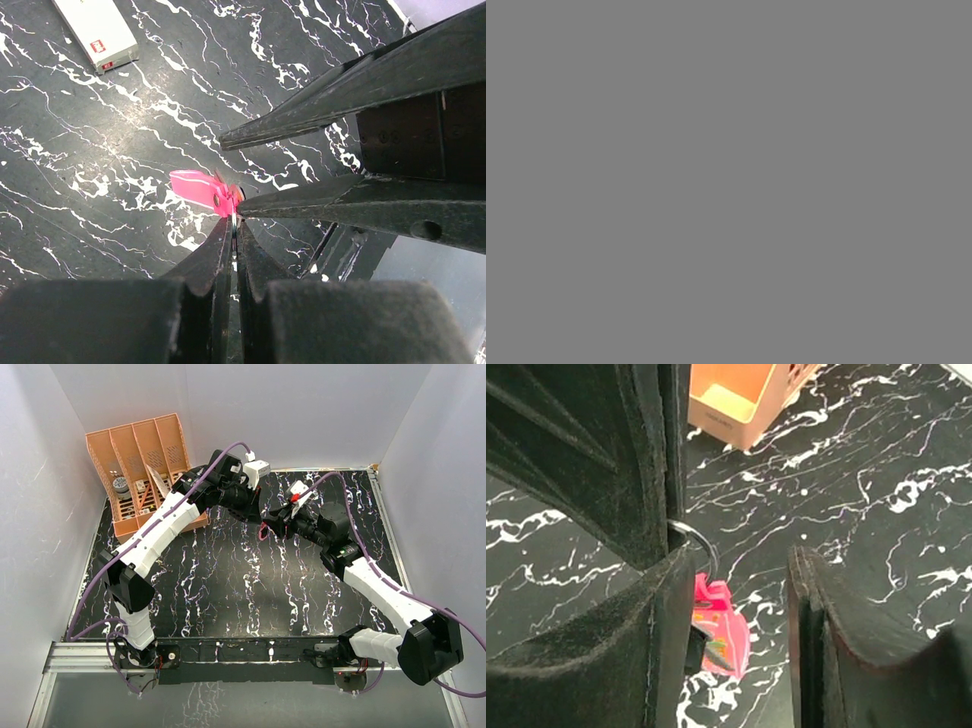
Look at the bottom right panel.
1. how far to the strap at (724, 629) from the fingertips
4.4 cm.
